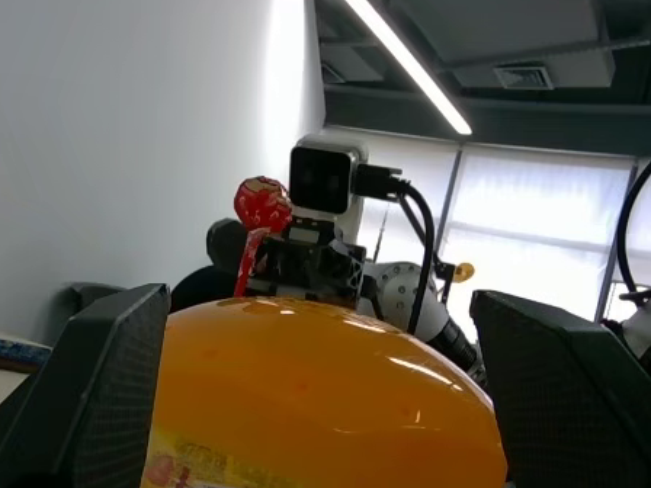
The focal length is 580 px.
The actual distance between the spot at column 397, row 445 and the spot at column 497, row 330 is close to 4.9 centimetres.
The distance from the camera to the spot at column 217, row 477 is 13.1 centimetres.
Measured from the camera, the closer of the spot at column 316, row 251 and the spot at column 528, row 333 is the spot at column 528, row 333.
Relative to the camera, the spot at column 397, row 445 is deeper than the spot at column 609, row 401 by 6.6 centimetres.
